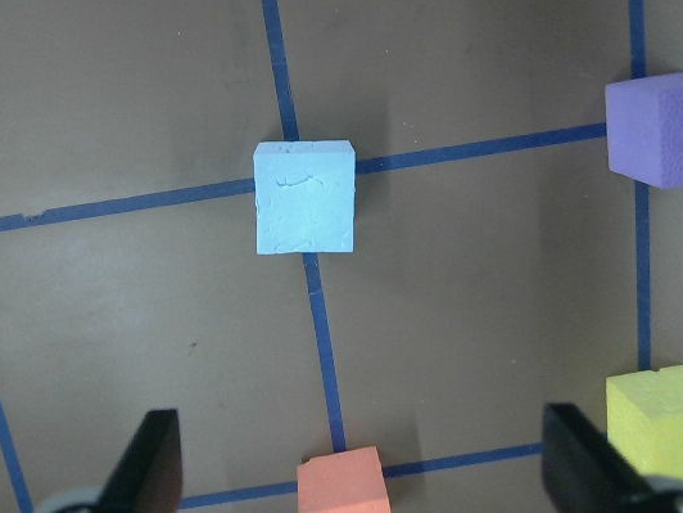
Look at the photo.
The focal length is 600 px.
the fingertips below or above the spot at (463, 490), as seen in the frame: Above
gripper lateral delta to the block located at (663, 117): Right: 18.9 centimeters
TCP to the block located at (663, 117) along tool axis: 19.4 centimeters
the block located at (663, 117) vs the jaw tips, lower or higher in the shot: Higher
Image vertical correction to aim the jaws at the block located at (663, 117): Up
